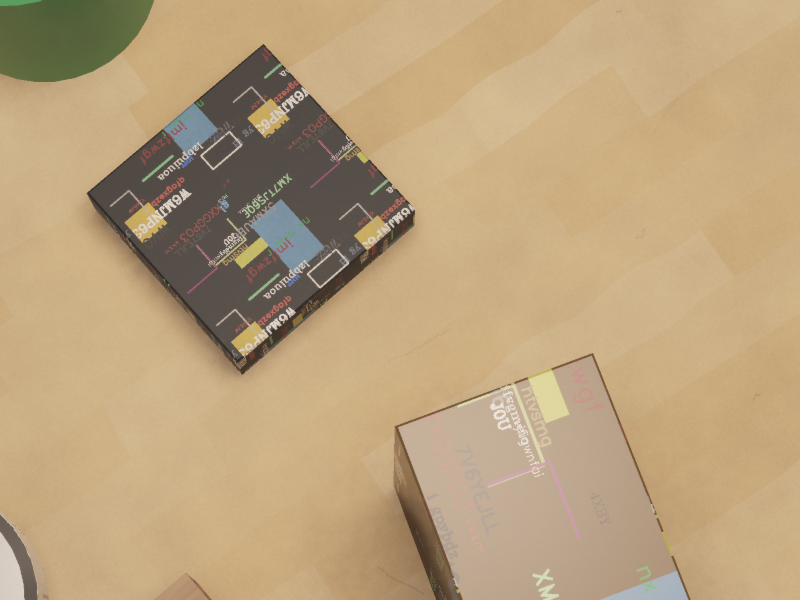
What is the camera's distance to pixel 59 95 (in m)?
0.849

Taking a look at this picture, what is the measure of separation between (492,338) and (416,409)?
0.039m

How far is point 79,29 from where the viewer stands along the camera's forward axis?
2.635 feet

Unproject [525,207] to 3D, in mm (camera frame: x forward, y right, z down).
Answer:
(841, 48, -35)

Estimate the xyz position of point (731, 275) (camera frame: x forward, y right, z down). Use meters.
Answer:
(0.836, 0.125, -0.009)

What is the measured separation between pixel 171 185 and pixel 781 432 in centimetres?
24.3

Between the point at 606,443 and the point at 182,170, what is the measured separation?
8.90 inches

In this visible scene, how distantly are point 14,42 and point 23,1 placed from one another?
42mm

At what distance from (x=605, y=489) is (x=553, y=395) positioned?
0.032 meters

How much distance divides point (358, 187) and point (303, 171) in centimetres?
2.1

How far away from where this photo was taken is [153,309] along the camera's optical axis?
2.732 feet

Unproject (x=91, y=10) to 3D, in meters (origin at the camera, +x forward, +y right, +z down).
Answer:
(0.793, -0.110, -0.103)

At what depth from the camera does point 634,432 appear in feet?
2.706

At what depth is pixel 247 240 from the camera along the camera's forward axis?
31.86 inches

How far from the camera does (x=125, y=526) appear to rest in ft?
2.680

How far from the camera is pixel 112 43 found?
0.837 m

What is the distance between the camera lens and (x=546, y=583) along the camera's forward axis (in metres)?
0.654

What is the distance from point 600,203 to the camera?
84.2cm
